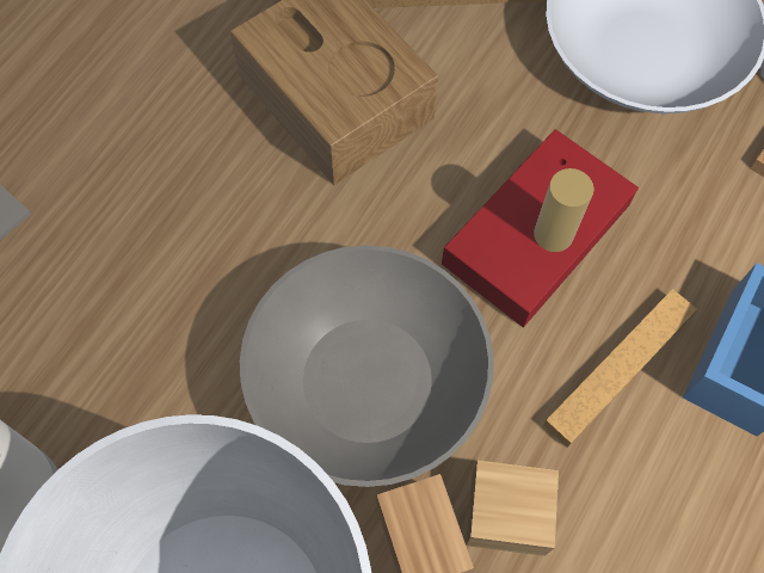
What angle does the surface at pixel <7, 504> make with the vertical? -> Around 0 degrees
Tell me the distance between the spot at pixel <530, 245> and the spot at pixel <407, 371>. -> Around 4.1 inches
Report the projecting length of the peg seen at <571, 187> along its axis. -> Around 2.2 inches
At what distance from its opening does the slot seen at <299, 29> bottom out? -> Around 0.4 inches
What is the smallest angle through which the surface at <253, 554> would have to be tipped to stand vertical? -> Around 90 degrees
